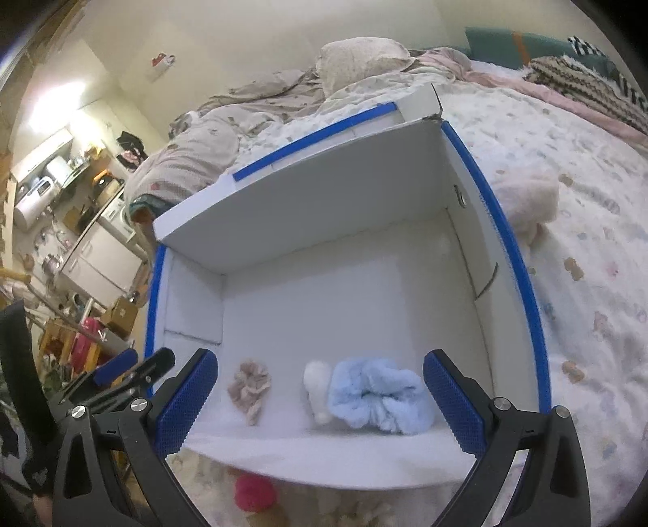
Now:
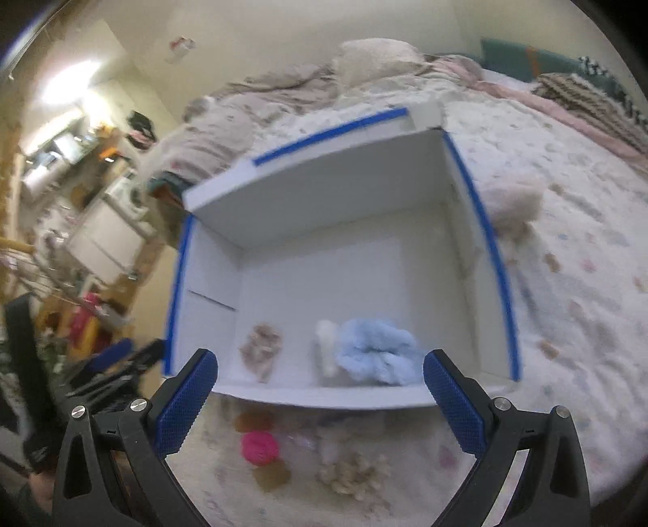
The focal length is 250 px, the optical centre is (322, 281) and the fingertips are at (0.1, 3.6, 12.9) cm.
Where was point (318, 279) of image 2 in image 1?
[306, 309]
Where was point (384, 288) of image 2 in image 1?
[383, 317]
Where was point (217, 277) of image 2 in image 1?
[196, 309]
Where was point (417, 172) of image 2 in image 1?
[413, 174]
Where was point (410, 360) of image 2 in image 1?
[414, 405]
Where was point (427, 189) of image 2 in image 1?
[427, 193]
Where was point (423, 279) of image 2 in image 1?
[428, 303]
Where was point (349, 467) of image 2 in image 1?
[349, 521]
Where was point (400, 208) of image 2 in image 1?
[397, 218]
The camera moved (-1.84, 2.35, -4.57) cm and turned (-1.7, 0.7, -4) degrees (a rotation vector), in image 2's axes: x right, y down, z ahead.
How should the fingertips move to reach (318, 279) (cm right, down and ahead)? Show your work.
Same point in image 1: (306, 309)
Lens distortion: small
With the camera's turn undone = (306, 309) rotated by (1.7, -0.7, 4) degrees = (301, 300)
Disparity in y = 300 − 279 = 21 px
Pixels from centre = 300 − 281 = 19 px
Depth = (focal length × move down − pixels from centre × move ahead) ÷ disparity = (250 × 2.35 − 19 × (-4.57)) ÷ 21 = (587.5 − (-86.83)) ÷ 21 = 674.33 ÷ 21 = 32.1 cm
Right of the camera = (x − centre x) × depth ÷ focal length = (318 − 322) × 32.1 ÷ 250 = -0.5 cm
Down from the camera = (y − centre y) × depth ÷ focal length = (279 − 281) × 32.1 ÷ 250 = -0.3 cm
From the fingertips = (right, down, depth) − fingertips = (-0.5, -0.3, 32.1) − (0.1, 3.6, 12.9) = (-0.6, -3.9, 19.2) cm
Between the fingers? no
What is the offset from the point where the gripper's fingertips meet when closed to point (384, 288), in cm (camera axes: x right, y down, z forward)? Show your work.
Same point in image 1: (383, 317)
Lens distortion: small
With the camera's turn undone = (383, 317) rotated by (1.7, -0.7, 4) degrees = (377, 313)
Disparity in y = 313 − 288 = 25 px
Pixels from centre = 313 − 281 = 32 px
Depth = (focal length × move down − pixels from centre × move ahead) ÷ disparity = (250 × 2.35 − 32 × (-4.57)) ÷ 25 = (587.5 − (-146.24)) ÷ 25 = 733.74 ÷ 25 = 29.3 cm
Right of the camera ≈ 7.5 cm
Down from the camera ≈ 0.9 cm
From the fingertips = (right, down, depth) − fingertips = (7.5, 0.9, 29.3) − (0.1, 3.6, 12.9) = (7.4, -2.7, 16.4) cm
Between the fingers? no
